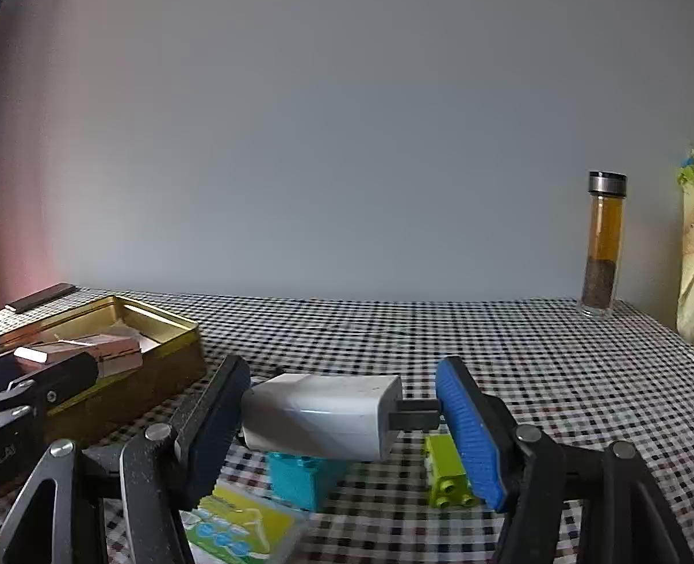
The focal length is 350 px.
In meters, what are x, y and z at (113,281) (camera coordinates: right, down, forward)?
(-0.468, 0.004, 0.599)

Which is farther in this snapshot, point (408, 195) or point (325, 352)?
point (408, 195)

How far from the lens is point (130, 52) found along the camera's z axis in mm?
466

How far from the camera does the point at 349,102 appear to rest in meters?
0.463

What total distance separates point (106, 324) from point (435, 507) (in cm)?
43.3

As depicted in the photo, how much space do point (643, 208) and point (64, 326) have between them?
34.99 inches

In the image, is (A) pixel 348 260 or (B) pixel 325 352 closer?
(B) pixel 325 352

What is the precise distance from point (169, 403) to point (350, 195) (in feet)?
1.199

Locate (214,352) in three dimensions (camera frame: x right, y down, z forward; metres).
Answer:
(-0.147, 0.080, 0.371)

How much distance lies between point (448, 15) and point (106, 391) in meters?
0.620

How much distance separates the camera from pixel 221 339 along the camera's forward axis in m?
0.401

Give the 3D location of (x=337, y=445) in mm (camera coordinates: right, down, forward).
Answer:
(-3, 48, 95)

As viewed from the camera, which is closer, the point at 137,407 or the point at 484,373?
the point at 137,407

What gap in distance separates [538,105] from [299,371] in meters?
0.496

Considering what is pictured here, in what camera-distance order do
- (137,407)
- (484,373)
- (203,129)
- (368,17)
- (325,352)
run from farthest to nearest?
(203,129) > (368,17) > (325,352) > (484,373) > (137,407)

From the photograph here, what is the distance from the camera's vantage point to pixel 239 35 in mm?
446

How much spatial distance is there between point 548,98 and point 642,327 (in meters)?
0.372

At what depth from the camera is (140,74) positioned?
47.8 cm

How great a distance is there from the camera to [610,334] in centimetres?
37.7

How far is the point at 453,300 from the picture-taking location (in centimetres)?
52.6

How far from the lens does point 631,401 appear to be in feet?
0.786

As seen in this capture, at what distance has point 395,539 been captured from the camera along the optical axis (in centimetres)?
15.7

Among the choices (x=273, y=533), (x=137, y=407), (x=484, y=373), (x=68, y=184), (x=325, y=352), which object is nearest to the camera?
(x=273, y=533)
